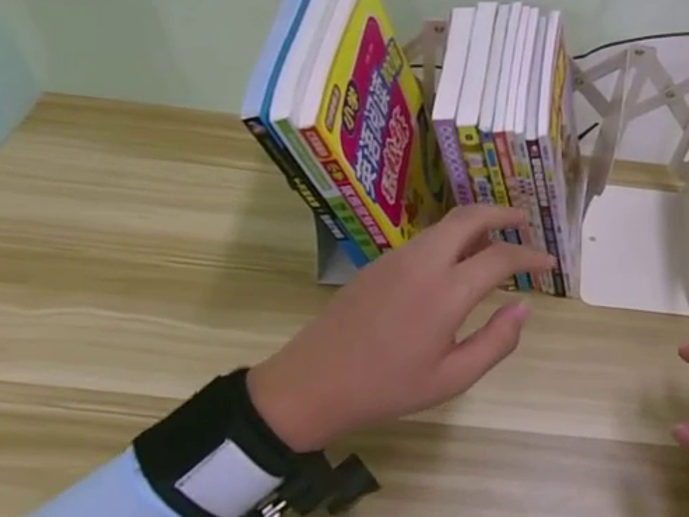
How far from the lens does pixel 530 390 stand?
20.14 inches

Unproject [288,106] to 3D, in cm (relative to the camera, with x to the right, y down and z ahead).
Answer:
(-2.9, -9.1, 38.0)

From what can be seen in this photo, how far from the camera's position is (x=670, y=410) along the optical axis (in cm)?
48.9

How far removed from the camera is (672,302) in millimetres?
537

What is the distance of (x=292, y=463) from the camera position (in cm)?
34.0

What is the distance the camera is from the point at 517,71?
42.5cm

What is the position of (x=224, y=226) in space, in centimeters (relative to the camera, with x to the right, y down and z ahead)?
(-9.5, -3.1, 60.3)

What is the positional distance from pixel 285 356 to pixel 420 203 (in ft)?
0.726

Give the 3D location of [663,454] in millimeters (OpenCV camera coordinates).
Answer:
(229, 161, 476)

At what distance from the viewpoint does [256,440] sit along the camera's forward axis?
0.327 meters

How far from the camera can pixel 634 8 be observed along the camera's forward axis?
477mm

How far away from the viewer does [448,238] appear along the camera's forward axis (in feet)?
1.137

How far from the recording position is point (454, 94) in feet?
1.358

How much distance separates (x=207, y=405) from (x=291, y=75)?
197 millimetres

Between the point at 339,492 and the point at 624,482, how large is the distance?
0.708 feet
